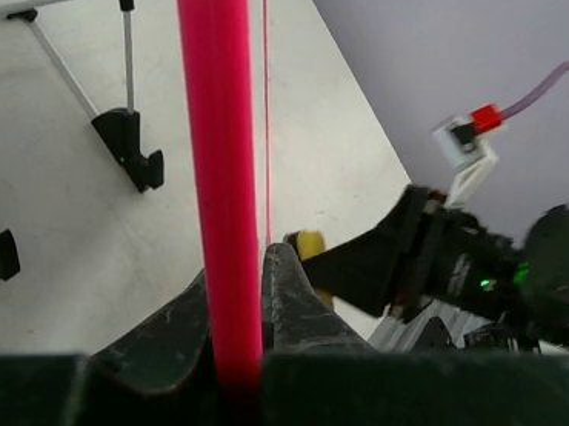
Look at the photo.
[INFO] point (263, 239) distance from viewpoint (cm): 59
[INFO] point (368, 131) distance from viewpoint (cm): 82
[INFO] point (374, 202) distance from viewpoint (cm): 77
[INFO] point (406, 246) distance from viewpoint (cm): 43
